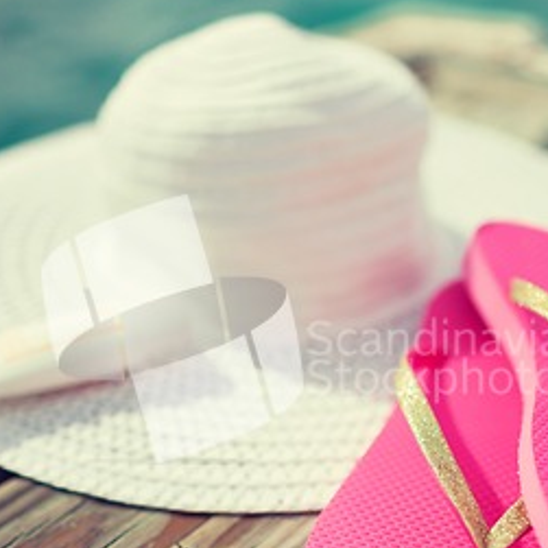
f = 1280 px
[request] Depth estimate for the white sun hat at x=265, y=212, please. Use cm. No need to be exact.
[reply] 59 centimeters
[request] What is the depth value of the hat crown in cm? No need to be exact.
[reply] 59 centimeters
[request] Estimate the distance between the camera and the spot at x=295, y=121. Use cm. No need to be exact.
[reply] 59 centimeters
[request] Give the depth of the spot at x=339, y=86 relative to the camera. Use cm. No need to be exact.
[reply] 61 centimeters
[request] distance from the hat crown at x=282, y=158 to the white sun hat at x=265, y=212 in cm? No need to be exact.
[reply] 3 centimeters
